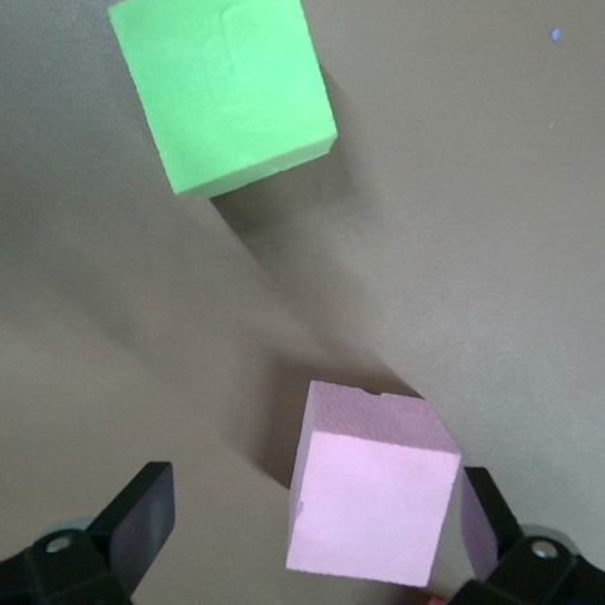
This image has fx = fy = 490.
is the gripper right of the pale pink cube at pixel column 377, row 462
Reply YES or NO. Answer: NO
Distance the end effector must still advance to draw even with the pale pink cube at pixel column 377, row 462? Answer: 0.024m
